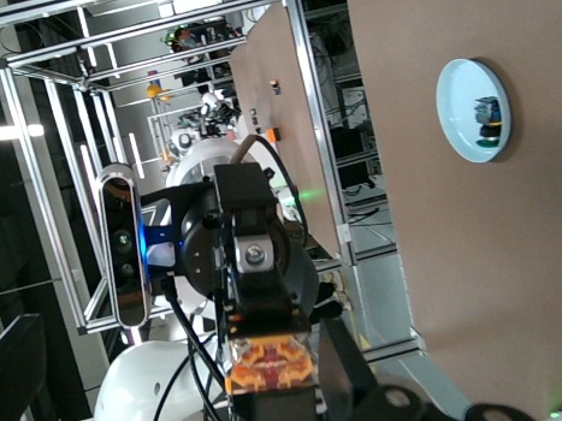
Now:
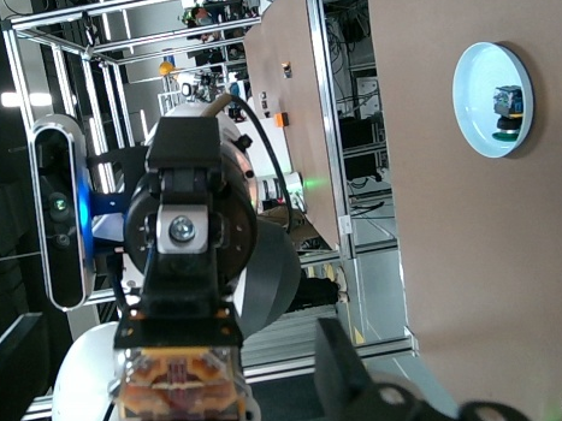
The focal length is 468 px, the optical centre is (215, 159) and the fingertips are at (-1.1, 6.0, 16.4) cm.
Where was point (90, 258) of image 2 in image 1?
[148, 282]
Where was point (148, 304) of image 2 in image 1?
[245, 309]
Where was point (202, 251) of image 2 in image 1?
[271, 269]
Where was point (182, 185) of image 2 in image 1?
[247, 221]
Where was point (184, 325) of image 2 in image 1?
[272, 321]
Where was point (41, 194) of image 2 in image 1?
[107, 231]
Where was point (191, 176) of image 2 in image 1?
[254, 213]
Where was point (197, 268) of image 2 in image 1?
[270, 281]
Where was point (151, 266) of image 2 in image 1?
[236, 283]
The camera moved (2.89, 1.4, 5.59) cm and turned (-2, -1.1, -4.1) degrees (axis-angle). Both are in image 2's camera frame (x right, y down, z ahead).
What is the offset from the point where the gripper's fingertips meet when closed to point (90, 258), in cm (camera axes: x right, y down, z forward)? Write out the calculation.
In image 1: (148, 282)
Lens distortion: small
Without the rotation = (148, 282) rotated by (2, 1.1, 4.1) degrees = (150, 260)
Disparity in x = 150 - 90 = 60 px
Pixels from centre = 150 - 215 = -65 px
Depth = (focal length * move right - pixels from centre * move ahead) / disparity = (468 * 2.89 - (-65) * 5.59) / 60 = (1352.52 - (-363.35)) / 60 = 1715.87 / 60 = 28.6 cm
Right of the camera = (x - centre x) * depth / focal length = (90 - 215) * 28.6 / 468 = -7.6 cm
Down from the camera = (y - centre y) * depth / focal length = (258 - 159) * 28.6 / 468 = 6.0 cm
Offset = (right, down, depth) - fingertips = (-7.6, 6.0, 28.6) - (-1.1, 6.0, 16.4) = (-6.5, 0.0, 12.2) cm
Between the fingers? no
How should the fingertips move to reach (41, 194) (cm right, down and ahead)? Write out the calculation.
In image 1: (107, 231)
Lens distortion: small
Without the rotation = (107, 231) rotated by (2, 1.1, 4.1) degrees = (113, 207)
Disparity in x = 113 - 41 = 72 px
Pixels from centre = 113 - 215 = -102 px
Depth = (focal length * move right - pixels from centre * move ahead) / disparity = (468 * 2.89 - (-102) * 5.59) / 72 = (1352.52 - (-570.18)) / 72 = 1922.7 / 72 = 26.7 cm
Right of the camera = (x - centre x) * depth / focal length = (41 - 215) * 26.7 / 468 = -9.9 cm
Down from the camera = (y - centre y) * depth / focal length = (194 - 159) * 26.7 / 468 = 2.0 cm
Offset = (right, down, depth) - fingertips = (-9.9, 2.0, 26.7) - (-1.1, 6.0, 16.4) = (-8.8, -4.0, 10.3) cm
Between the fingers? no
